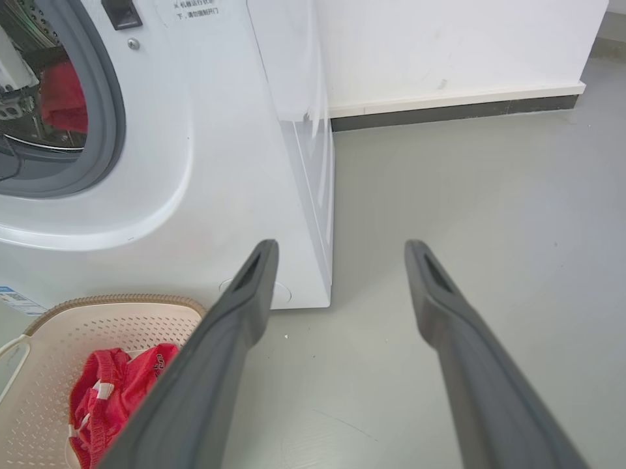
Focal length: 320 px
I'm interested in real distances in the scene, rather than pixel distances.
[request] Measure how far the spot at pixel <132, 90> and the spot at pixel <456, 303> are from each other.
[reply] 32.9cm
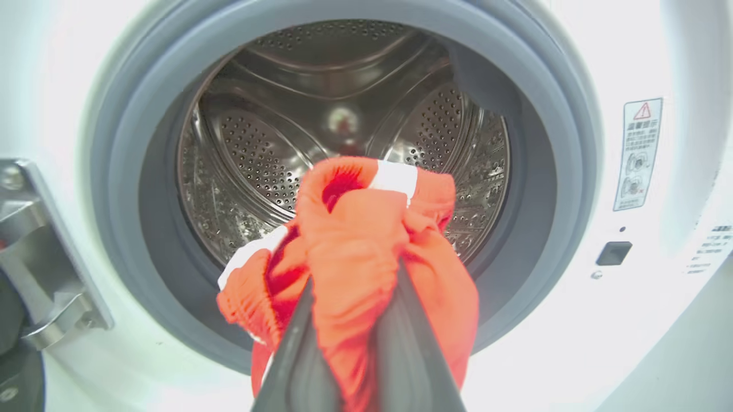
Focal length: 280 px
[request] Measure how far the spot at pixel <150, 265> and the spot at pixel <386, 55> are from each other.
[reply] 46.5cm
